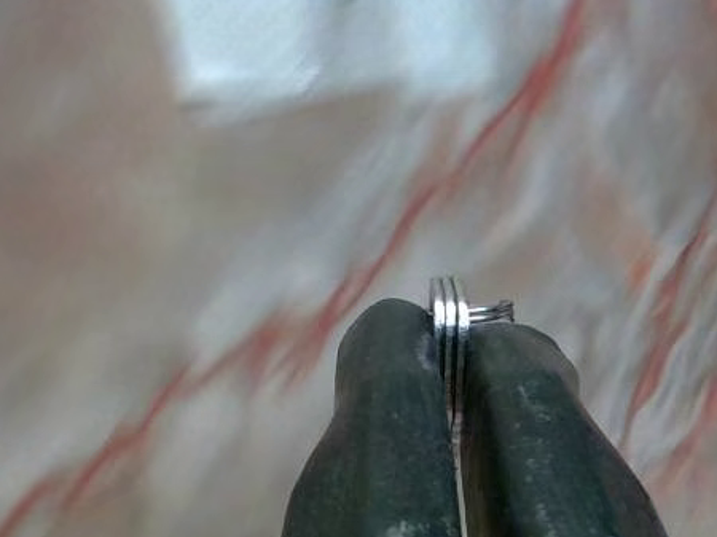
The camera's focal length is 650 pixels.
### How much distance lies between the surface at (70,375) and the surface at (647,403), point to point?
~29.4 cm

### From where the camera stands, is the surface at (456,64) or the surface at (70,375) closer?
The surface at (70,375)

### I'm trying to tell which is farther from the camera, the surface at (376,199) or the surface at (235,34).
The surface at (376,199)

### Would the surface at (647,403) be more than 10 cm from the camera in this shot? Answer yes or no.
Yes

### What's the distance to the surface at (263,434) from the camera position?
~18.6 cm

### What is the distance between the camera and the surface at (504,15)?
~20.7 cm

